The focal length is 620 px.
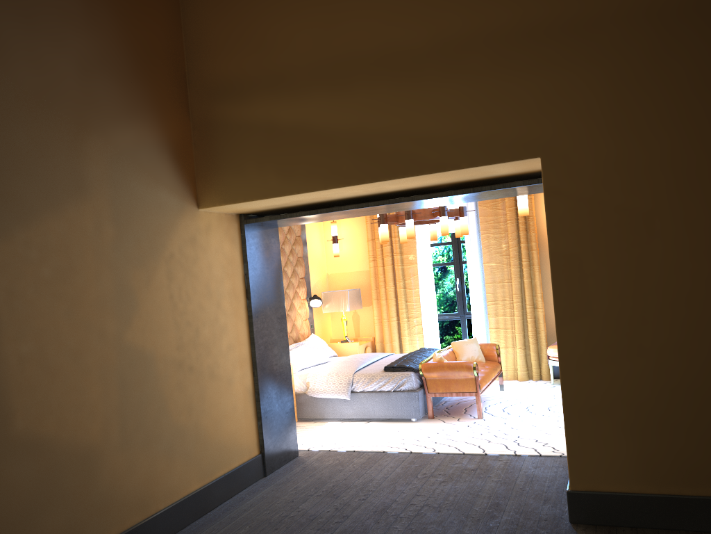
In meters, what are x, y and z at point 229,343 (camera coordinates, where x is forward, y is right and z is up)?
(4.86, -1.00, -0.50)

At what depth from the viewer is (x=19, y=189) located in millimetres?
3216

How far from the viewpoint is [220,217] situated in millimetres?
4890

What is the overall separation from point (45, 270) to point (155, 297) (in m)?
0.87

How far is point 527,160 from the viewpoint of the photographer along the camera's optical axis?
378cm

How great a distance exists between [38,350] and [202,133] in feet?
6.77

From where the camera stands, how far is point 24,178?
325cm

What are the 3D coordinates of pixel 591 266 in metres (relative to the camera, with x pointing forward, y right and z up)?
(3.61, 1.39, 0.08)

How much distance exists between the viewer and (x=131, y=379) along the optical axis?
3847mm

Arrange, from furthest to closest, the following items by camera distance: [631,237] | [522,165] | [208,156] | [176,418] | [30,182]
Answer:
[208,156] → [176,418] → [522,165] → [631,237] → [30,182]

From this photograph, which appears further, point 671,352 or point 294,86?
point 294,86

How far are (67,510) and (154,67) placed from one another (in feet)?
9.50

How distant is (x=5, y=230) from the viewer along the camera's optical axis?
3.12 metres

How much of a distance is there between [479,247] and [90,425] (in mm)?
6104

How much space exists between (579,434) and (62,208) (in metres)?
3.27

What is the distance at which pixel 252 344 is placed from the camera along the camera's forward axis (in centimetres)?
513

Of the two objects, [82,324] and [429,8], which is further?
[429,8]

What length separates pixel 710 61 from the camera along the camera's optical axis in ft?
11.0

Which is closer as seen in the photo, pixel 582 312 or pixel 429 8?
pixel 582 312

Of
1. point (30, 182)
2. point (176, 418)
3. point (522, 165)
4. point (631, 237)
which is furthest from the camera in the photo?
point (176, 418)

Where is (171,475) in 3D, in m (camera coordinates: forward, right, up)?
(4.11, -1.23, -1.31)

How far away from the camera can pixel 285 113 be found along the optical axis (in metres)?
4.33

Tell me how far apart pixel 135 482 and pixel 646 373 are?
312 cm
